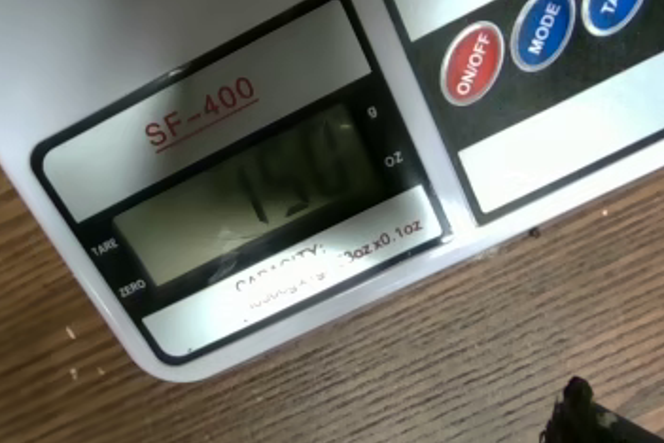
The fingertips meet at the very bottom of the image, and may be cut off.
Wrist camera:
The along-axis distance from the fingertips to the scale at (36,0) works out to 4.5 centimeters.
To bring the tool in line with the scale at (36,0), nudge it left.
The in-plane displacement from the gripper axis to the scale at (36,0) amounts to 4.1 centimeters left and 5.8 centimeters up.
